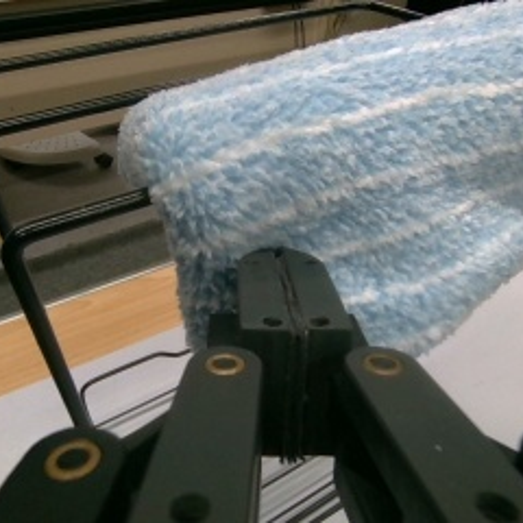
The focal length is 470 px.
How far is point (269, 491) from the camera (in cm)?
31.4
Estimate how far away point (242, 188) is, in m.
0.117
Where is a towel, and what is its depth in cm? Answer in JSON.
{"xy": [386, 164], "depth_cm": 12.4}
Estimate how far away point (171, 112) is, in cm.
11.7
